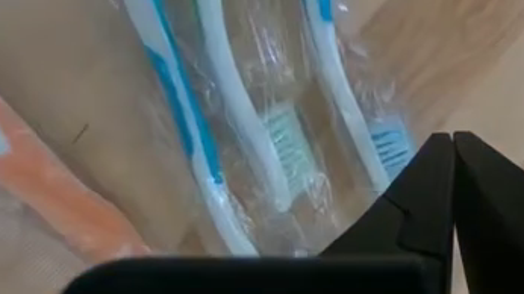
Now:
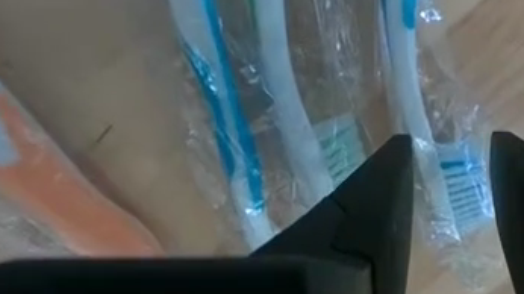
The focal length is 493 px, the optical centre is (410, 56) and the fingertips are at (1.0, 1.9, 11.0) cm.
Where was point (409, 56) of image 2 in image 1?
[331, 45]
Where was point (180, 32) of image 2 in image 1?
[140, 36]
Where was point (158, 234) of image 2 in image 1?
[132, 217]
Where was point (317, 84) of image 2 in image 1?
[254, 71]
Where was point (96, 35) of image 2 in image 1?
[70, 44]
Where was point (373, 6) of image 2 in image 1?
[295, 6]
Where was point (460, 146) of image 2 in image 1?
[385, 119]
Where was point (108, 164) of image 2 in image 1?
[87, 157]
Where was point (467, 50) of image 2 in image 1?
[382, 40]
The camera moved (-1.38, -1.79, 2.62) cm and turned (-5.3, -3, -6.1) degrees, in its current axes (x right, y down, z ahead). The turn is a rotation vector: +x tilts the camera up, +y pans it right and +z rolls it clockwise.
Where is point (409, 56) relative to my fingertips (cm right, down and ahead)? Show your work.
Same point in image 1: (331, 45)
Lens distortion: small
Without the rotation = (331, 45) rotated by (5.3, 3, 6.1) degrees = (361, -8)
Disparity in y = -8 - 56 = -64 px
Pixels from centre = -8 - 56 = -64 px
Depth = (focal length * move down - pixels from centre * move ahead) / disparity = (493 * (-1.79) - (-64) * 2.62) / (-64) = (-882.47 - (-167.68)) / (-64) = -714.79 / (-64) = 11.2 cm
Right of the camera = (x - centre x) * depth / focal length = (409 - 410) * 11.2 / 493 = 0.0 cm
Down from the camera = (y - centre y) * depth / focal length = (56 - 56) * 11.2 / 493 = 0.0 cm
From the fingertips = (right, down, depth) - fingertips = (0.0, 0.0, 11.2) - (1.0, 1.9, 11.0) = (-1.0, -1.9, 0.2) cm
Between the fingers? maybe
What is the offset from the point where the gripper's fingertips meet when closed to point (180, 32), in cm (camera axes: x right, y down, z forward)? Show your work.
Same point in image 1: (140, 36)
Lens distortion: small
Without the rotation = (140, 36) rotated by (5.3, 3, 6.1) degrees = (176, -36)
Disparity in y = -36 - 32 = -68 px
Pixels from centre = -36 - 56 = -92 px
Depth = (focal length * move down - pixels from centre * move ahead) / disparity = (493 * (-1.79) - (-92) * 2.62) / (-68) = (-882.47 - (-241.04)) / (-68) = -641.43 / (-68) = 9.4 cm
Right of the camera = (x - centre x) * depth / focal length = (180 - 410) * 9.4 / 493 = -4.4 cm
Down from the camera = (y - centre y) * depth / focal length = (32 - 56) * 9.4 / 493 = -0.5 cm
From the fingertips = (right, down, depth) - fingertips = (-4.4, -0.5, 9.4) - (1.0, 1.9, 11.0) = (-5.4, -2.4, -1.6) cm
Between the fingers? no
